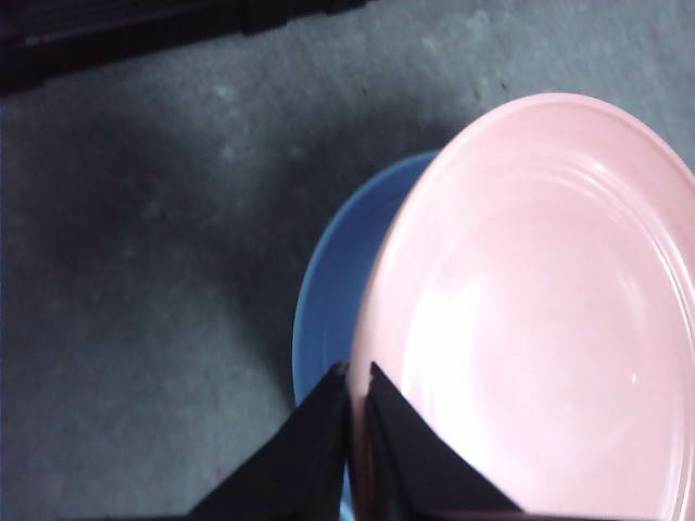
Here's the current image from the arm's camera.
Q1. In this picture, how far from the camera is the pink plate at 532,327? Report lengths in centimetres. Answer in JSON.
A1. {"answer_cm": 18.7}

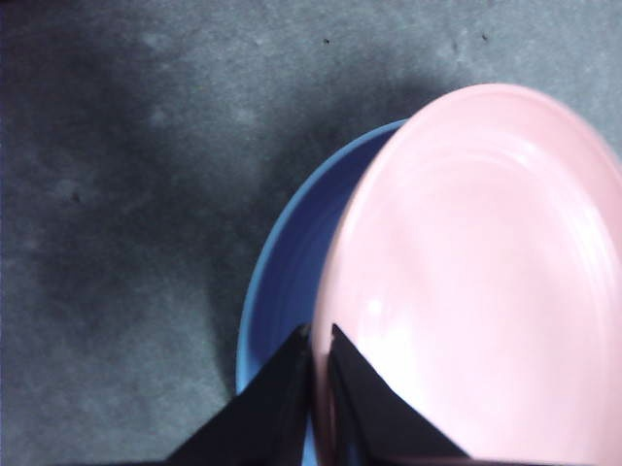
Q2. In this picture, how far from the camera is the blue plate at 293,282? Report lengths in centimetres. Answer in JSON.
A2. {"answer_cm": 16.0}

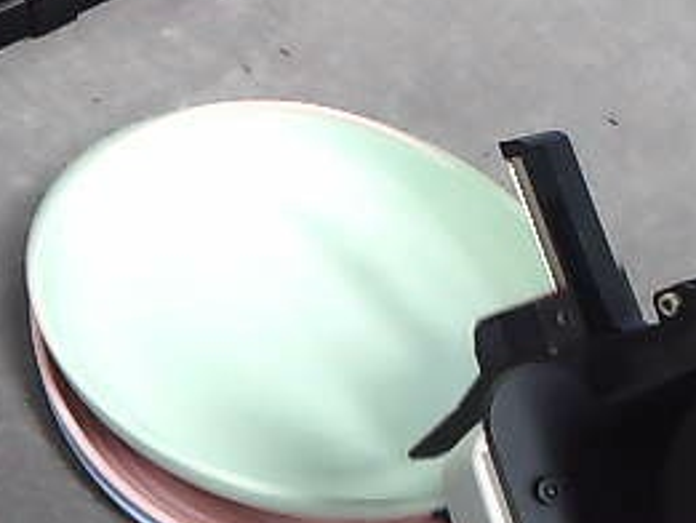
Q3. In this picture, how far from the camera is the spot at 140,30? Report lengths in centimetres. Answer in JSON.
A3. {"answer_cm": 56.5}

